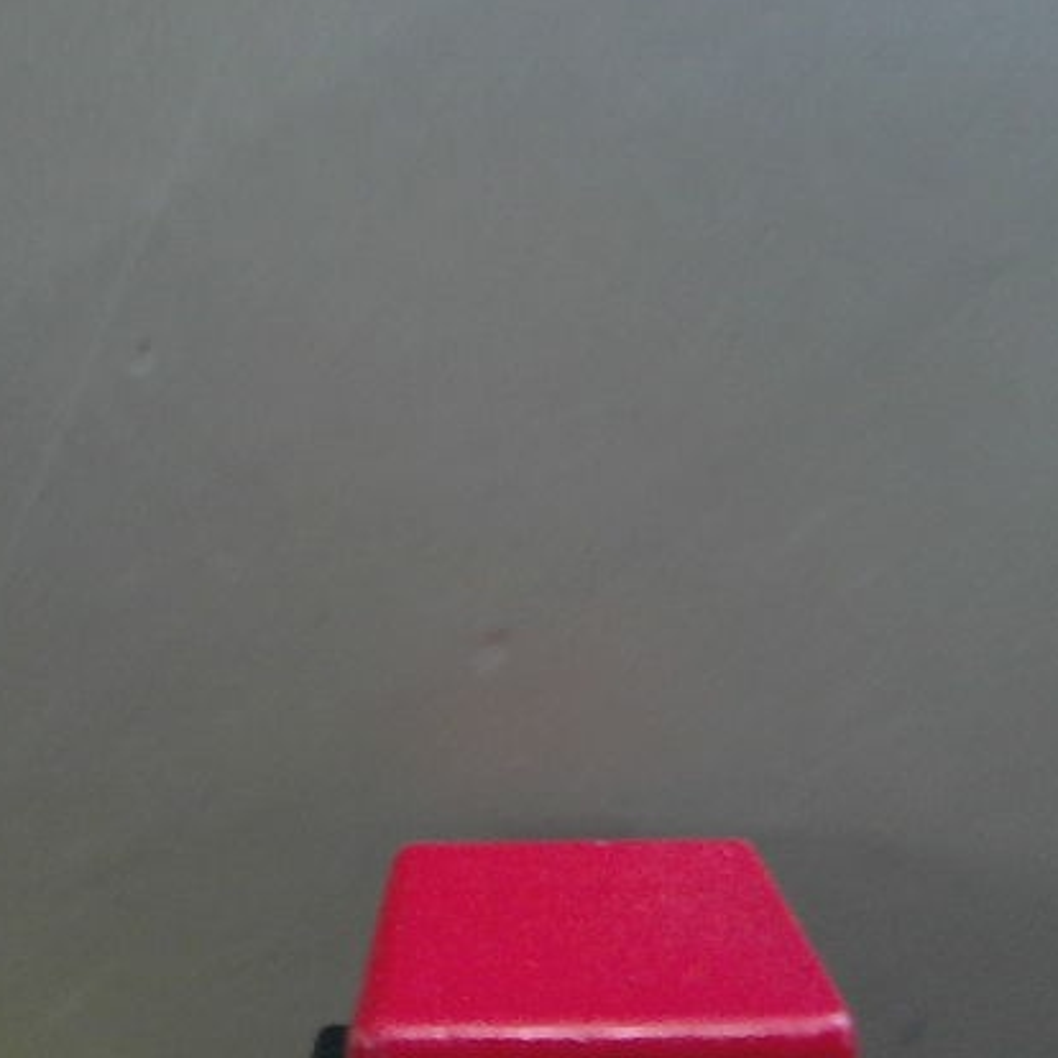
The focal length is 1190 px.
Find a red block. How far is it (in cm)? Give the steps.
Position in the image: (614, 962)
Opposite edges: (374, 949), (811, 949)
Apparent size = 811 - 374 = 437 px
Real size ~ 4.8 cm
Depth = focal length * real size / apparent size = 1190 * 4.8 / 437 = 13.1 cm
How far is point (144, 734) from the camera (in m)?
0.163
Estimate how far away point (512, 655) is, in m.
0.167
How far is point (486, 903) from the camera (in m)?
0.140
